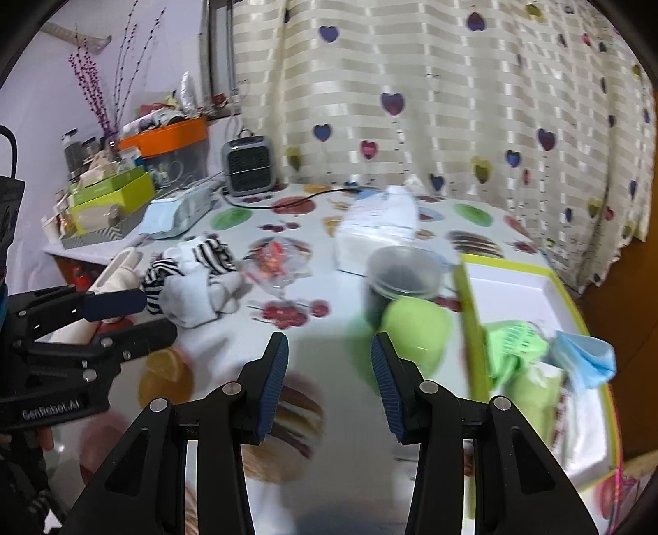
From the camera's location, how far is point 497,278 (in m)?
0.276

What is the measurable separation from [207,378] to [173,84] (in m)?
0.872

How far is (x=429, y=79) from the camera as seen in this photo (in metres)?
0.417

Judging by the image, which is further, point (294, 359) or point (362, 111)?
point (362, 111)

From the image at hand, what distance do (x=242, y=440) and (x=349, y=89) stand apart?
659 millimetres

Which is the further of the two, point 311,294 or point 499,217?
point 499,217

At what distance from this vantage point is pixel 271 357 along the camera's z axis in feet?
0.319

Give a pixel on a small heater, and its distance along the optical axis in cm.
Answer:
(249, 165), 49.6 cm

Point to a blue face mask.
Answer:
[584,358]

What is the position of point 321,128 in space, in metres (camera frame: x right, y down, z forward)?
(-0.014, -0.357, 0.540)

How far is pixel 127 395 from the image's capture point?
6.51 inches

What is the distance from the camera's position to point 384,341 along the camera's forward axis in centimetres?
10.8

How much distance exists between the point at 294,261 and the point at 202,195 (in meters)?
0.300

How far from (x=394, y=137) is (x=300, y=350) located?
58.3 centimetres

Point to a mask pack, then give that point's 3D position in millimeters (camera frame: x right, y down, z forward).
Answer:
(173, 214), at (-259, -104, 362)

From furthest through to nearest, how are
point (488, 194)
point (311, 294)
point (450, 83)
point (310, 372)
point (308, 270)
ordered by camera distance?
point (488, 194)
point (450, 83)
point (308, 270)
point (311, 294)
point (310, 372)

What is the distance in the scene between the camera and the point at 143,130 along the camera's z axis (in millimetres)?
498

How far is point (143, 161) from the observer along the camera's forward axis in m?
0.549

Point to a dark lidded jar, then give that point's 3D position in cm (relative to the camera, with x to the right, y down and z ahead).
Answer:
[395, 284], at (5.5, 0.7, 19.8)

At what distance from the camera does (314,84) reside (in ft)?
1.571

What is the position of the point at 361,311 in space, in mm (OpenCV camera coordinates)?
(35, 36, 256)

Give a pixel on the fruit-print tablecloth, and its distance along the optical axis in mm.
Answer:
(321,231), 392 mm

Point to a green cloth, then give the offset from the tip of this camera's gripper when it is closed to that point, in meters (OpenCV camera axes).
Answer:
[514, 342], offset (0.158, 0.020, 0.038)
